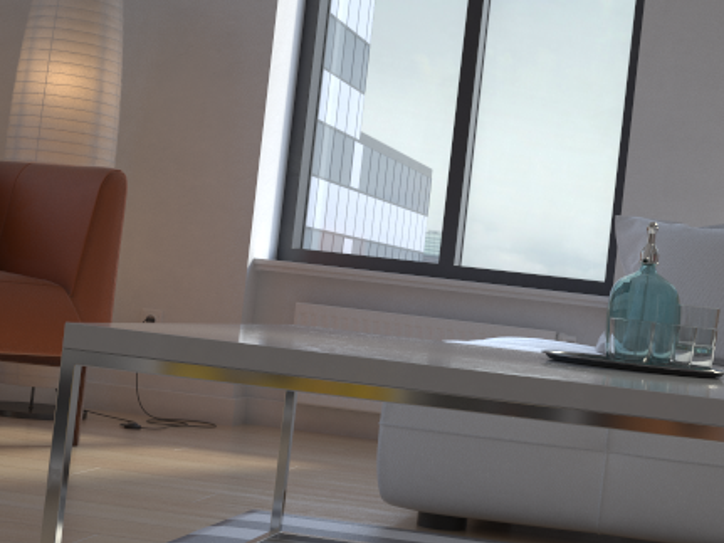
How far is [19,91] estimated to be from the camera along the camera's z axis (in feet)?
16.4

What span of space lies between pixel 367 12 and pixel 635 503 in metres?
3.03

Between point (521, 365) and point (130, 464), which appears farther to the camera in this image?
point (130, 464)

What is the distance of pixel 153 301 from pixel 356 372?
143 inches

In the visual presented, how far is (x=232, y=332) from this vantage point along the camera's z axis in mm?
2256

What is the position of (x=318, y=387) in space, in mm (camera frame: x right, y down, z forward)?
(-54, 146, 1894)

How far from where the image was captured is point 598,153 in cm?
557

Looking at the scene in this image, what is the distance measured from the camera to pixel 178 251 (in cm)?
543

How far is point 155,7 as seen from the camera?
5.49 m

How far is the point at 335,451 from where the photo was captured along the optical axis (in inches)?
192

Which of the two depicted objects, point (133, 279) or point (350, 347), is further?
point (133, 279)

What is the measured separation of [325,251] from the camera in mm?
5666

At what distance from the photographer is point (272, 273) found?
551 cm

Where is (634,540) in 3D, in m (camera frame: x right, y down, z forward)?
(0.66, 0.65, 3.55)

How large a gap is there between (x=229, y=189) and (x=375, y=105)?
728 mm

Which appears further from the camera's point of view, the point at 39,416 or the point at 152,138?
the point at 152,138

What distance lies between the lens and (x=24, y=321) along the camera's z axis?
414 centimetres

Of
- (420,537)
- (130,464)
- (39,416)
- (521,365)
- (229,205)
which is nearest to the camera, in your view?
(521,365)

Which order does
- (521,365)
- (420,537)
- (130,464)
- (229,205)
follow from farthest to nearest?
(229,205) → (130,464) → (420,537) → (521,365)

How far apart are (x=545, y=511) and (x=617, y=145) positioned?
2.54 m

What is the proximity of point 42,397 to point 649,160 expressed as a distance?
2311mm

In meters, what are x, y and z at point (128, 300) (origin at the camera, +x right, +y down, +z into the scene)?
(-0.83, 0.10, 5.47)

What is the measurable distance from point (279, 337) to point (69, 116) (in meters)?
2.87
